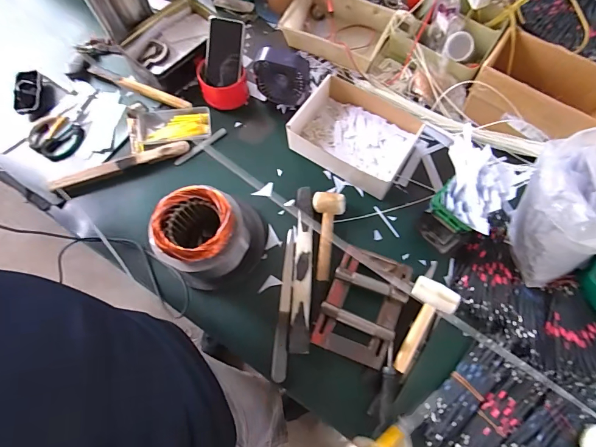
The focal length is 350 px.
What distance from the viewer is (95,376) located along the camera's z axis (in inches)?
11.80

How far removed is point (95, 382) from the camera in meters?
0.296

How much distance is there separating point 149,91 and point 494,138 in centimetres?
79.5

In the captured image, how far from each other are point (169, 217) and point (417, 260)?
0.475 meters

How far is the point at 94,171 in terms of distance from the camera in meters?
0.779

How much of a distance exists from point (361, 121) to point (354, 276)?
1.164ft

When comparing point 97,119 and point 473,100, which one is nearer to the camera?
point 473,100

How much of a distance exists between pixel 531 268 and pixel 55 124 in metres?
1.054

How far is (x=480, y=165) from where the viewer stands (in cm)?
55.1

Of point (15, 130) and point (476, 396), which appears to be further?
point (15, 130)

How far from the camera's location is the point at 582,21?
87.6 centimetres

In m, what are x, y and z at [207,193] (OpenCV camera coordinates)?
(-0.148, -0.050, 0.604)

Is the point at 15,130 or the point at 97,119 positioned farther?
the point at 15,130

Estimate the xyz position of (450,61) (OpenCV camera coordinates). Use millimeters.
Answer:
(343, -363, 755)

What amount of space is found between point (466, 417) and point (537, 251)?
12.28 inches

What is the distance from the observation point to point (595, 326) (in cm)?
61.1

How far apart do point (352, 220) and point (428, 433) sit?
40.9 centimetres

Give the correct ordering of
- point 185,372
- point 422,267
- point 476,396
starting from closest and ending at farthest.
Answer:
point 185,372
point 476,396
point 422,267

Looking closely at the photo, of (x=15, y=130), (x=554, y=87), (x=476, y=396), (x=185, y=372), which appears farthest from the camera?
(x=15, y=130)

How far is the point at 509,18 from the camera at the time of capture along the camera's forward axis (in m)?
0.744

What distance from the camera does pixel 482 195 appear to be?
547 millimetres

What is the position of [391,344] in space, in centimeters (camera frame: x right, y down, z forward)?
(16.8, 21.6, 61.2)

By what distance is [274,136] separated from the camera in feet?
2.643
